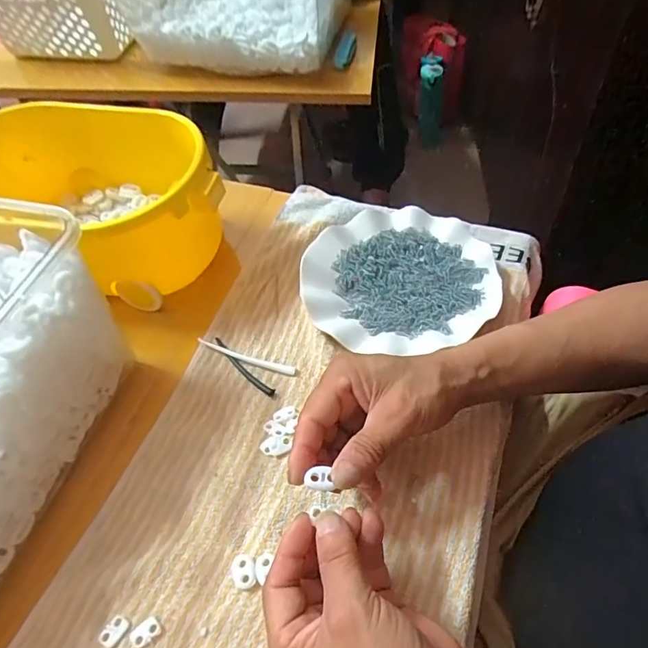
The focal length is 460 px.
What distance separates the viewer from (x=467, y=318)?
0.405 metres

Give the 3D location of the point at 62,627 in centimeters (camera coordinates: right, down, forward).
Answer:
(-17.2, 20.4, 30.6)

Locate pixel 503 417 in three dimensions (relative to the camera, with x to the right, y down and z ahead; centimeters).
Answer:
(14.0, 7.2, 33.0)

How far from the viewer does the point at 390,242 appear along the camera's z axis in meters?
0.474

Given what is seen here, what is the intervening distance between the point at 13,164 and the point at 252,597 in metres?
0.492

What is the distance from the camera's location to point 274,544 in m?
0.316

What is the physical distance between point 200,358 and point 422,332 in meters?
0.200

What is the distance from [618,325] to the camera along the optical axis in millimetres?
320

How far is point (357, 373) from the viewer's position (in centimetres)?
29.0

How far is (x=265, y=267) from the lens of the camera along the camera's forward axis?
0.497 m

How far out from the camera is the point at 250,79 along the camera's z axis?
747 millimetres

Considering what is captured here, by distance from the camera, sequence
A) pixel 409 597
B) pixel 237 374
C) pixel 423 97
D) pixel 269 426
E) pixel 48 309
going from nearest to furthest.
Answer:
pixel 409 597 → pixel 48 309 → pixel 269 426 → pixel 237 374 → pixel 423 97

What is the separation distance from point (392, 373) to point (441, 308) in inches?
5.96

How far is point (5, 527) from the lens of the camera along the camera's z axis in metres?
0.324

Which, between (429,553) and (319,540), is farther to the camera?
(429,553)

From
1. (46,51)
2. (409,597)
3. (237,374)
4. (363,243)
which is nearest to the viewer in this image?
(409,597)

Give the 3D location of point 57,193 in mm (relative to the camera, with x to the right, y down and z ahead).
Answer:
(-279, -132, 575)

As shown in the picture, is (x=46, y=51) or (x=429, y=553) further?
(x=46, y=51)

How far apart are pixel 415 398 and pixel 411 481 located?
91 millimetres

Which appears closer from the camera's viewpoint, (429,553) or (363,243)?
(429,553)

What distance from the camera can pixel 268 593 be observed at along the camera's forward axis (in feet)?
0.794

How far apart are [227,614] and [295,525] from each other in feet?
0.317

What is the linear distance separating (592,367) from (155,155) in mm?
465
